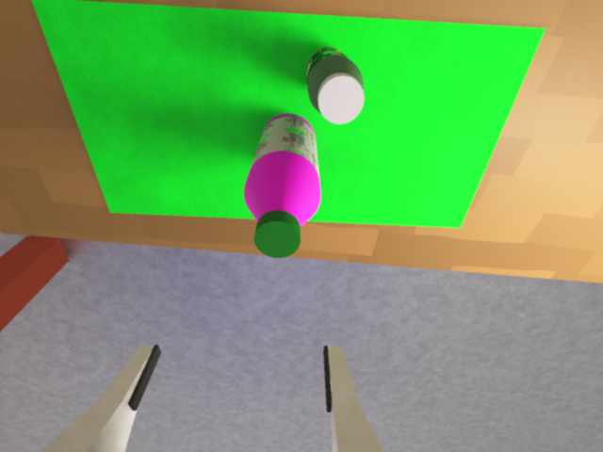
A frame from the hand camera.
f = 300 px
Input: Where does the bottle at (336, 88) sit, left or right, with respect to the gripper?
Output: right
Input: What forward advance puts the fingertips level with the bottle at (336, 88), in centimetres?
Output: about 14.1 centimetres
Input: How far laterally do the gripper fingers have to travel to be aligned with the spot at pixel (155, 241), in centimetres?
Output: 19.2 centimetres left
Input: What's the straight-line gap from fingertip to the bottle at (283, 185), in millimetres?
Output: about 123 millimetres
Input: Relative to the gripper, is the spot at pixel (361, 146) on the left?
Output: no
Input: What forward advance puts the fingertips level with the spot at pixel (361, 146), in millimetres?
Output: about 277 millimetres
